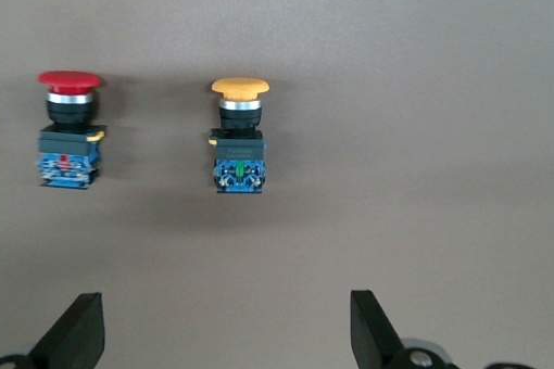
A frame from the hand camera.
Measured from the fingertips in the gripper frame, the yellow button seen at (239, 139) lies 0.2 centimetres right, 4.9 centimetres up and 13.3 centimetres forward.
